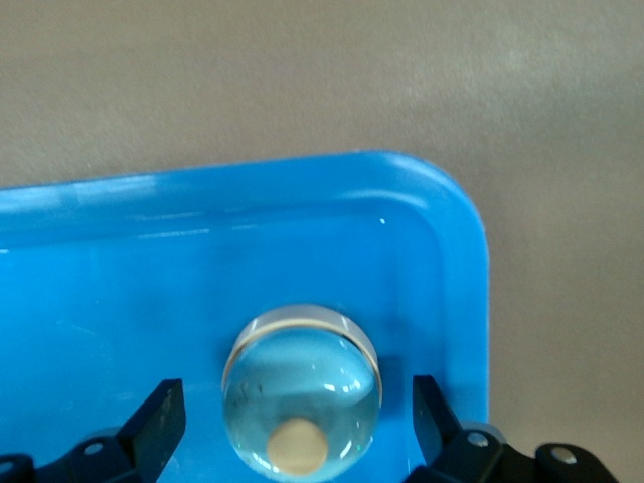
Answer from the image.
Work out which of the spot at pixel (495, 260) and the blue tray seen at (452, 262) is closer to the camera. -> The blue tray seen at (452, 262) is closer.
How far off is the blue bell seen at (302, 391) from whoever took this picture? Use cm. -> Maybe 12.6 centimetres.
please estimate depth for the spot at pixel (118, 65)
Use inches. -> Its depth is about 5.5 inches.
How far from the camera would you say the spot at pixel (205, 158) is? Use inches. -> The depth is 5.8 inches.
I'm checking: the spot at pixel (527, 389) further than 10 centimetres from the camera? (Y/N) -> Y
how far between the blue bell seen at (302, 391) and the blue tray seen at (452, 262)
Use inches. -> About 2.5 inches apart.
